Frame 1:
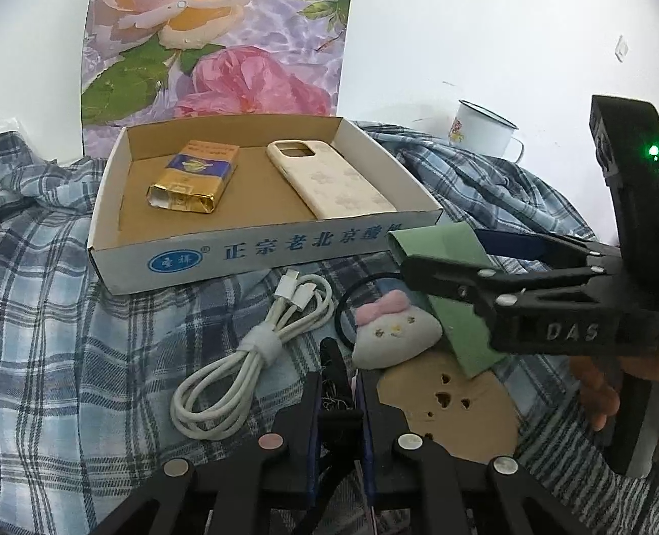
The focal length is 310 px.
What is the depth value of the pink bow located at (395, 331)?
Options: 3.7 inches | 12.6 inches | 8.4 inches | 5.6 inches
5.6 inches
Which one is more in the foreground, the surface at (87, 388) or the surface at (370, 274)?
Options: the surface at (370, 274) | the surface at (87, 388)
the surface at (87, 388)
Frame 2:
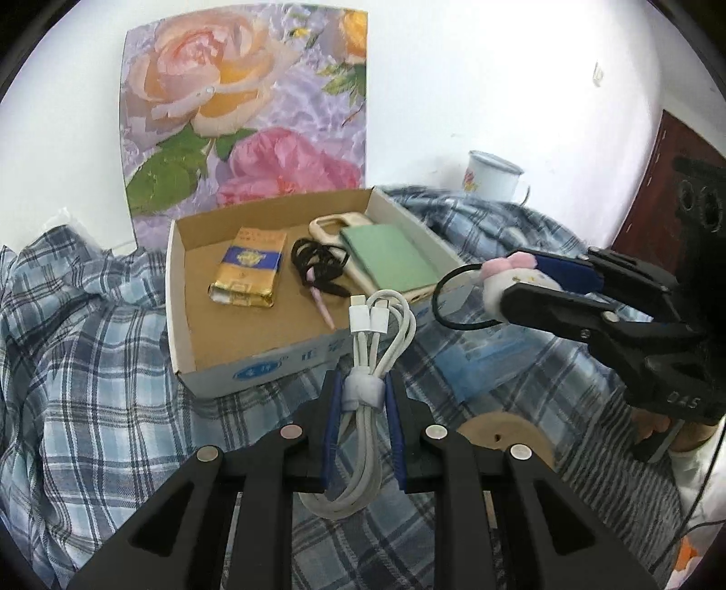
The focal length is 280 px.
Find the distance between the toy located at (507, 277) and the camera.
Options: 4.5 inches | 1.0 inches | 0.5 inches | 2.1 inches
4.5 inches
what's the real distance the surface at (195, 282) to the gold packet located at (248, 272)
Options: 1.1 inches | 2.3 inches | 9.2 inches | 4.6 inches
2.3 inches
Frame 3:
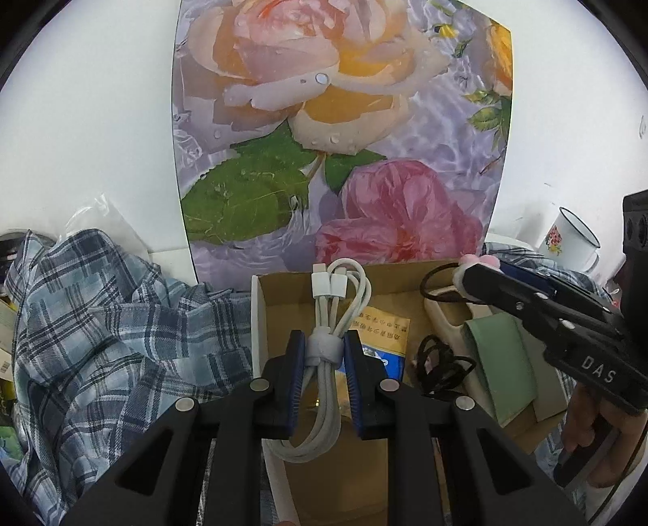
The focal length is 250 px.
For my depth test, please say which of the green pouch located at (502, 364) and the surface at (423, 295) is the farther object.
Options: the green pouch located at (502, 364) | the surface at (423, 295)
the surface at (423, 295)
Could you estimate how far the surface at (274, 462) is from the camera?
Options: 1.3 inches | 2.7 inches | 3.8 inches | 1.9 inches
3.8 inches
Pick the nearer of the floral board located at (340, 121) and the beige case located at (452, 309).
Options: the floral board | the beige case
the floral board
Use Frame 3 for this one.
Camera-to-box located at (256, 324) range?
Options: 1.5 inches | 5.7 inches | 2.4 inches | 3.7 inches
5.7 inches
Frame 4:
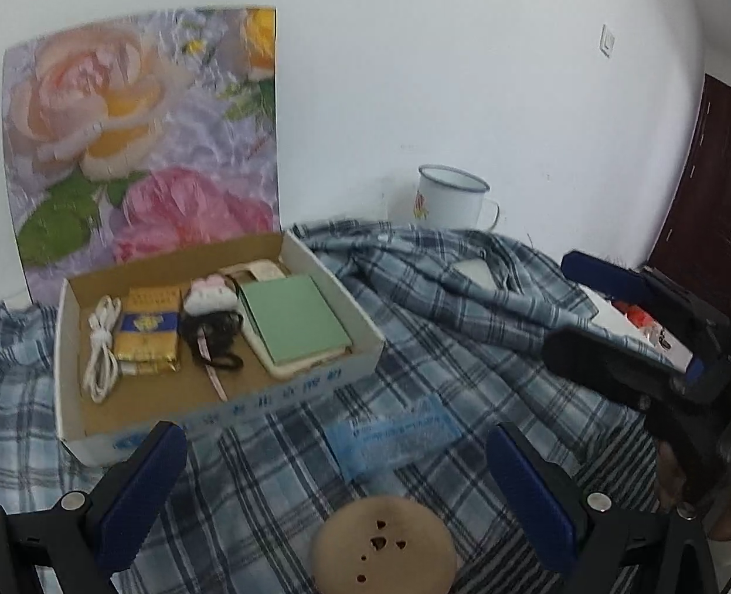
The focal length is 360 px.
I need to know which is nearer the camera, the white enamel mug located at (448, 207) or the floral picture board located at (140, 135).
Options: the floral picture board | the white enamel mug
the floral picture board
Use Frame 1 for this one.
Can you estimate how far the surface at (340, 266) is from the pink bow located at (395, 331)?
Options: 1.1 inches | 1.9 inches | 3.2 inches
3.2 inches
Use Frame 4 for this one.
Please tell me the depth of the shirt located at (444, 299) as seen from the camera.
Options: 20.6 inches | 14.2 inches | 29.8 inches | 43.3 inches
14.2 inches
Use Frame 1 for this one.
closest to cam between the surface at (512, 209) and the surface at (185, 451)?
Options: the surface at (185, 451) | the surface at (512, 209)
the surface at (185, 451)
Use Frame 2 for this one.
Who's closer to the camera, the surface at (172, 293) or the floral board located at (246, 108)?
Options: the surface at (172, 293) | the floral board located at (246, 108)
the surface at (172, 293)
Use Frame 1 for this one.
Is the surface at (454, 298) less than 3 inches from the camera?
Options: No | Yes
No
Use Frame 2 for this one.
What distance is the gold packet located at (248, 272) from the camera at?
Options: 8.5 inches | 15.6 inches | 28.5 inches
8.5 inches
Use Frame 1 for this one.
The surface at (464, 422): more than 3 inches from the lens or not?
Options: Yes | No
Yes
